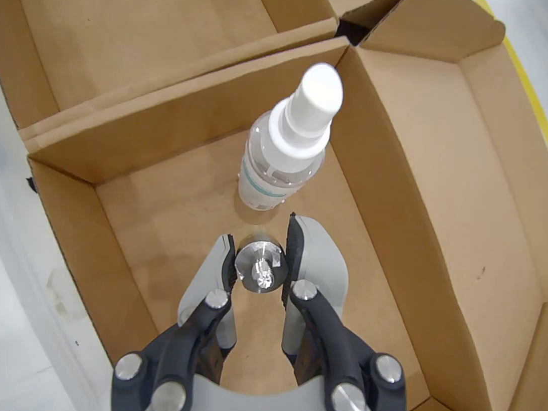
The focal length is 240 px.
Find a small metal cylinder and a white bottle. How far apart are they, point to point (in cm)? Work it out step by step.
Small metal cylinder: pixel (260, 266), depth: about 10.7 cm
White bottle: pixel (288, 141), depth: about 9.4 cm
Offset across the image: about 5.2 cm
Depth offset = 10.7 - 9.4 = 1.3 cm
Total distance = sqrt(offset across the image^2 + depth offset^2) = sqrt(5.2^2 + 1.3^2) = 5.4 cm
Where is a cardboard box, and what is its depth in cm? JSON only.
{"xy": [436, 195], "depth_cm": 17.0}
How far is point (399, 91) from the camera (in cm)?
17.0
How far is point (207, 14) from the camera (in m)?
0.21
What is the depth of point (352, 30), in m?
0.16
